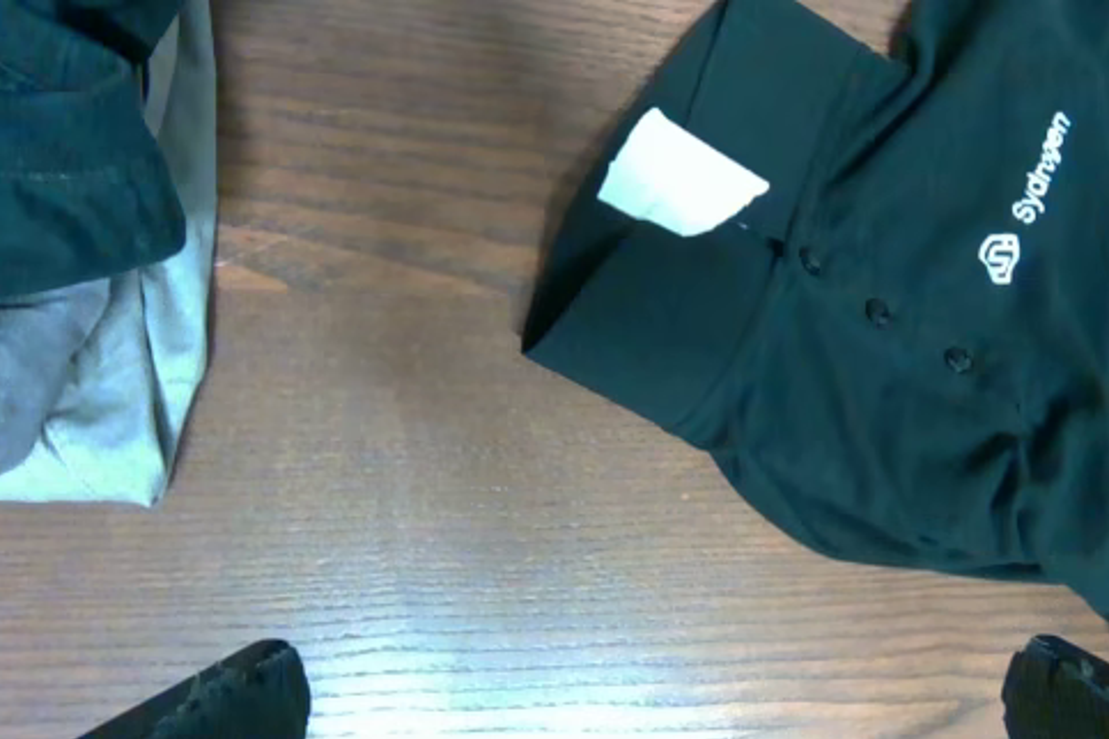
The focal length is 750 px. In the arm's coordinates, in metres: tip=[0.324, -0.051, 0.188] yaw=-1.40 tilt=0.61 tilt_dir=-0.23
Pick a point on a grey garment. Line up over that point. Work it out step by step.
Grey garment: at (99, 460)
Going straight down, the gripper lands at: (517, 549)
Offset right in the image ≈ -0.134 m
Offset up in the image ≈ 0.031 m
Image right, in the arm's axes = (cos(yaw), sin(yaw)) = (cos(-1.40), sin(-1.40)) = (0.170, -0.985)
Image up, in the arm's axes = (-sin(yaw), cos(yaw)) = (0.985, 0.170)
Move = offset right × image right + offset up × image up = -0.134 × (0.170, -0.985) + 0.031 × (0.985, 0.170) = (0.008, 0.137) m
New position = tip + move = (0.324, -0.051) + (0.008, 0.137) = (0.332, 0.086) m
Length of the move = √(0.008² + 0.137²) = 0.137 m
Already lined up (within 0.02 m)? 0.137 ≥ 0.02, so no
